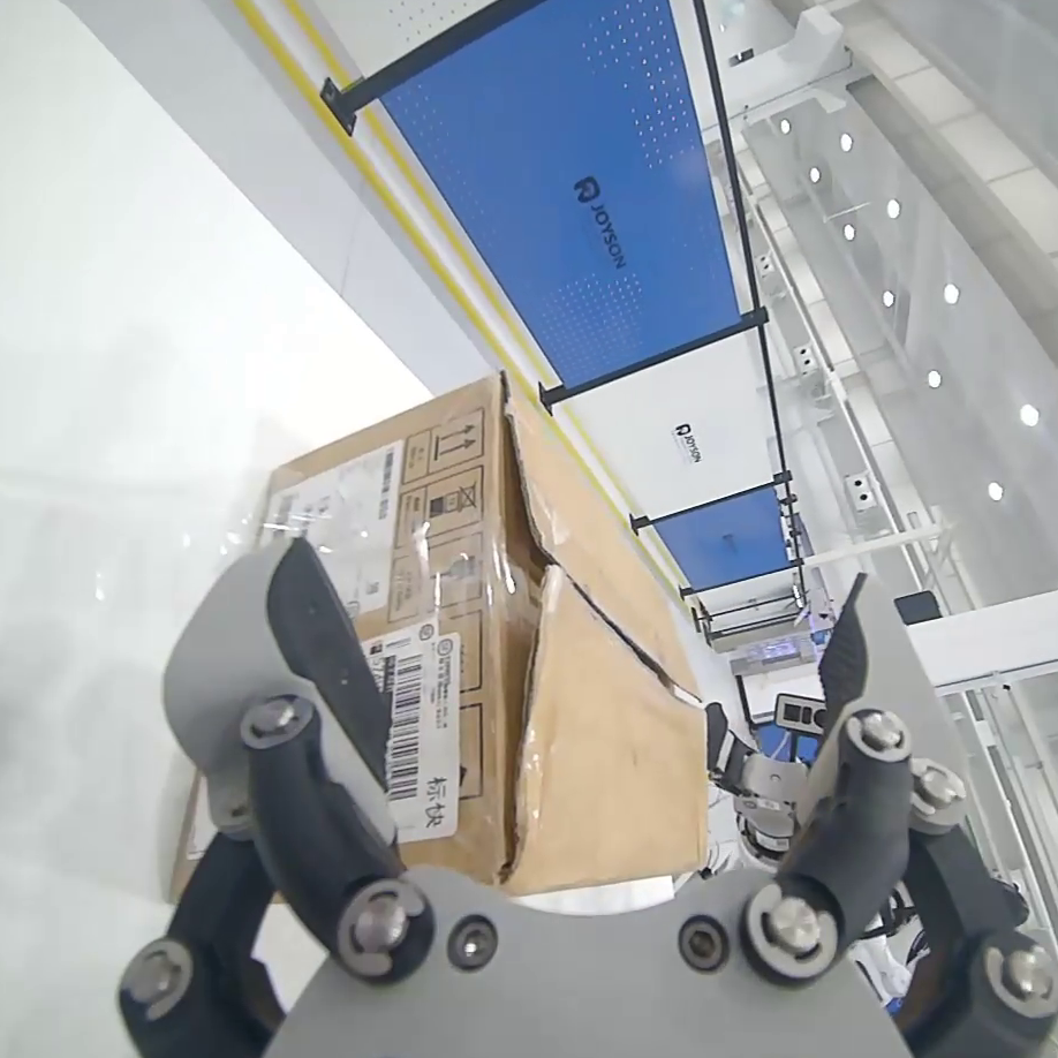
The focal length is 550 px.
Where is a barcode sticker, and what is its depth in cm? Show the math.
Location: (422, 710)
Endpoints: (410, 627), (444, 838)
Span in the image = sqrt((444 - 410)^2 + (838 - 627)^2) = 214 px
Real span ≈ 8.4 cm
Depth = focal length * real span / span in the image = 550 * 8.4 / 214 = 21.6 cm
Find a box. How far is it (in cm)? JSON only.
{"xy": [460, 488], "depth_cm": 25.6}
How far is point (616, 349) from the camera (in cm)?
262.3
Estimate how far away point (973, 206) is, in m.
5.273
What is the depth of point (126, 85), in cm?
29.1
